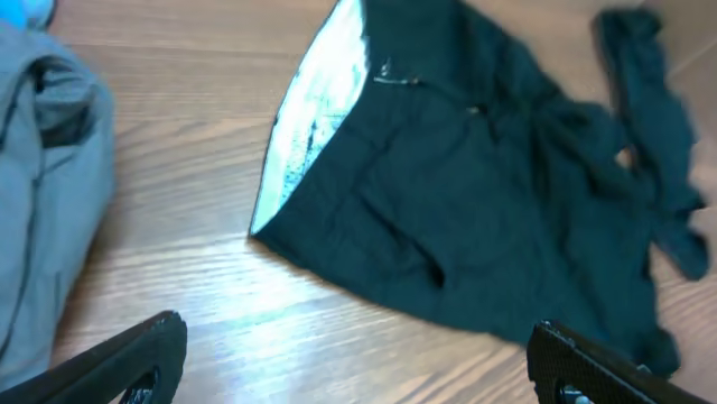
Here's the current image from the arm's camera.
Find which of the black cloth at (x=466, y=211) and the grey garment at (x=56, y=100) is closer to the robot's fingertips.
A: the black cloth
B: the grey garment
B

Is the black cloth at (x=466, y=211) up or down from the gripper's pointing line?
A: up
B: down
B

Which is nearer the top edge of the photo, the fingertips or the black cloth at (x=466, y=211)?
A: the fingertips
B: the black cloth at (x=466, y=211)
B

